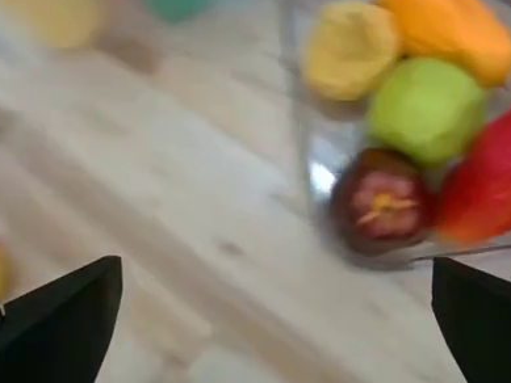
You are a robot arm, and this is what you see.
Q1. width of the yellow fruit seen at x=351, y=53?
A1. It's about 2.4 in across.

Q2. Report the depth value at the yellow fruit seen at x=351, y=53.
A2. Estimated at 11.9 in.

